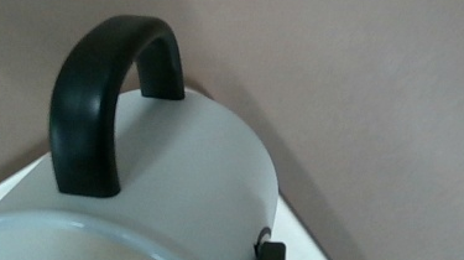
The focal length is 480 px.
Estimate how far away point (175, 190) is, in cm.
12.8
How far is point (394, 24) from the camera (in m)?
0.295
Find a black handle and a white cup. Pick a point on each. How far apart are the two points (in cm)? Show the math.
Black handle: at (95, 68), depth ≈ 11.0 cm
White cup: at (192, 211), depth ≈ 12.6 cm
Difference across the image ≈ 4.1 cm
Depth difference = 12.6 - 11.0 = 1.6 cm
Distance = √(difference across the image² + depth difference²) = √(4.1² + 1.6²) = 4.4 cm
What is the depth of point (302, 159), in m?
0.326
